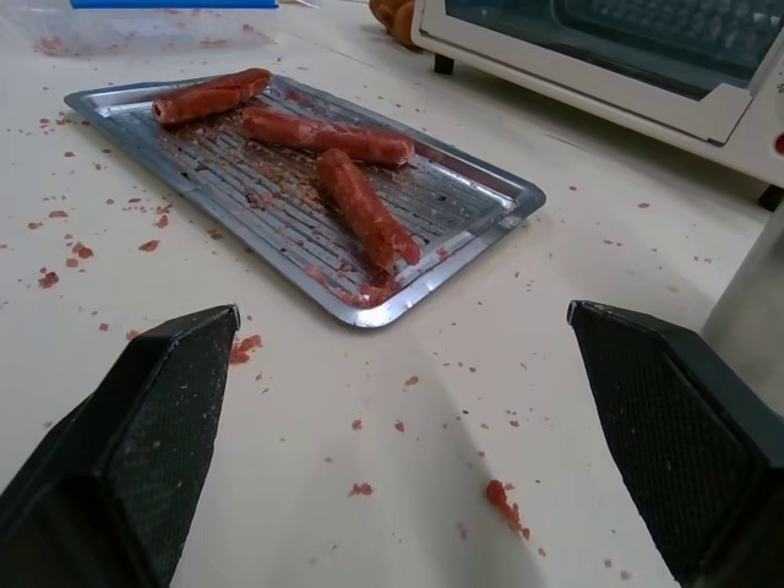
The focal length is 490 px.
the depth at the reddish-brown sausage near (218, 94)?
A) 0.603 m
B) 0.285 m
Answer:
B)
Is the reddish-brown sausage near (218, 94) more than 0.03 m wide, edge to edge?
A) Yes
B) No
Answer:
B)
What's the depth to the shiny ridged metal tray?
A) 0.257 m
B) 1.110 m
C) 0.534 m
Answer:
A)
